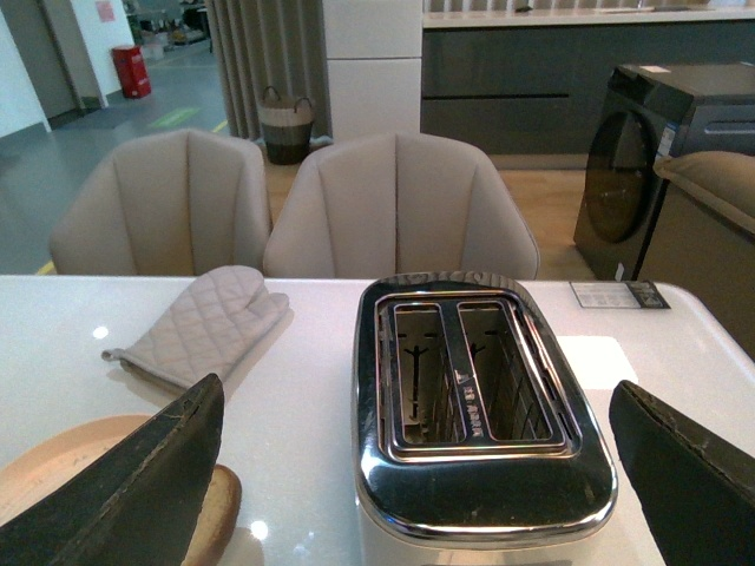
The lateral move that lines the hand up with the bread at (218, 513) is 13.6 cm to the left.
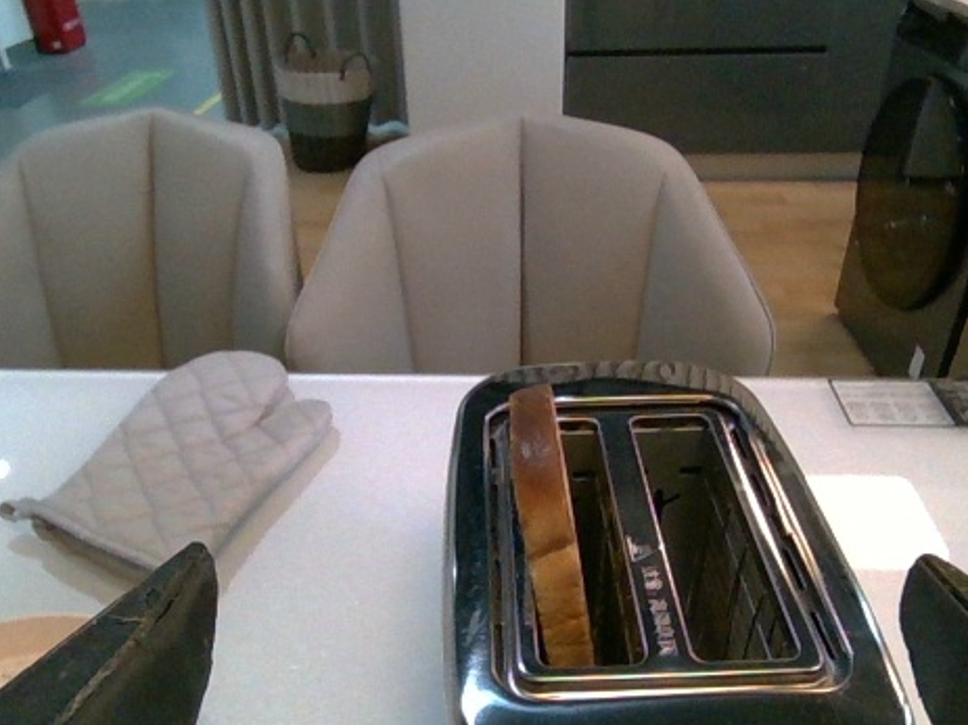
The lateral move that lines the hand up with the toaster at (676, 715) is 5.1 cm to the right.
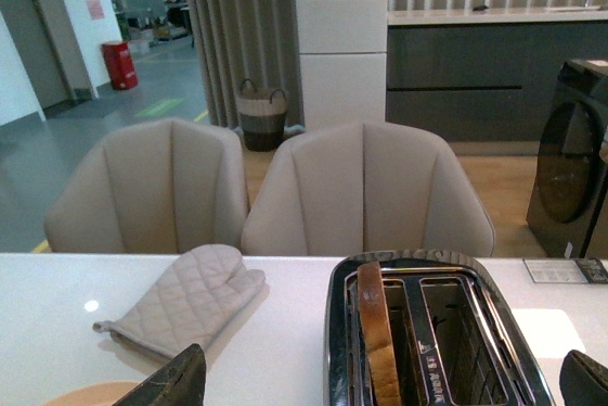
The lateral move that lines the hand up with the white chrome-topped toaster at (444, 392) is 5.7 cm to the right.
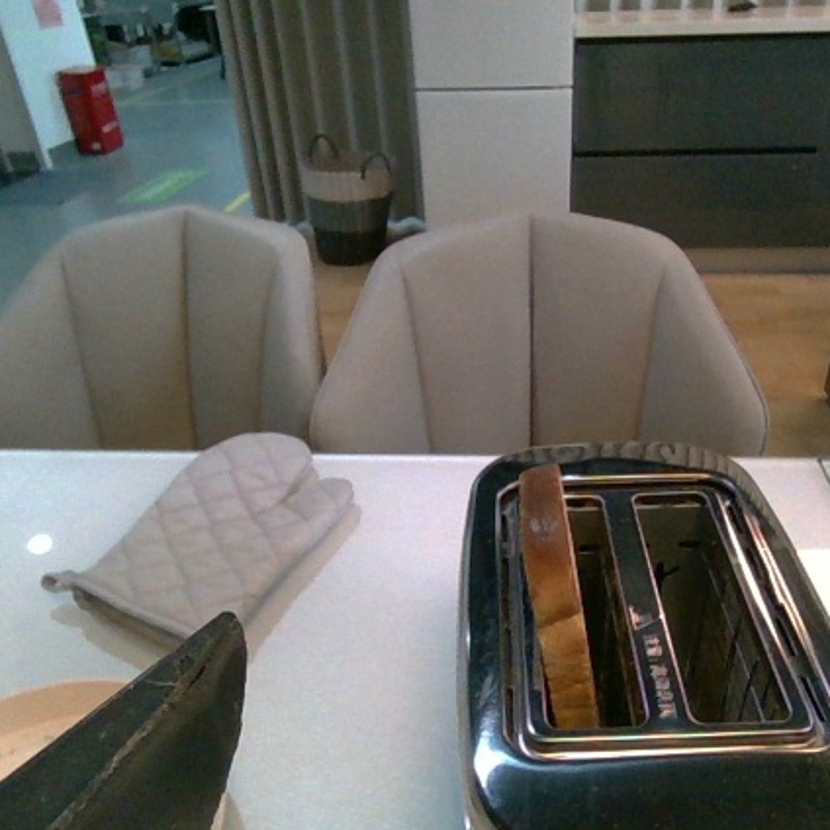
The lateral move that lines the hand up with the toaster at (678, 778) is 5.1 cm to the right.
